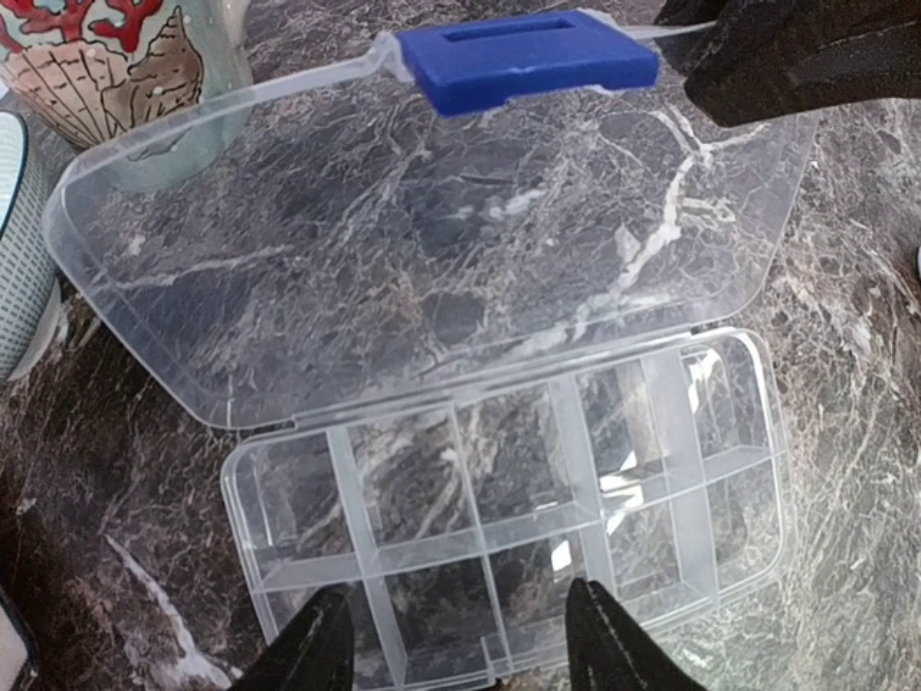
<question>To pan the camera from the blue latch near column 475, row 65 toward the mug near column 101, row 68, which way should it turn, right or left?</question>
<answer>left</answer>
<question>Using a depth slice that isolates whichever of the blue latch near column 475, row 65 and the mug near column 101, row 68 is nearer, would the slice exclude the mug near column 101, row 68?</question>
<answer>yes</answer>
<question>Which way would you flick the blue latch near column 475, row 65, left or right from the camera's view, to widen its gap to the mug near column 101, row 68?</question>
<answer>right</answer>
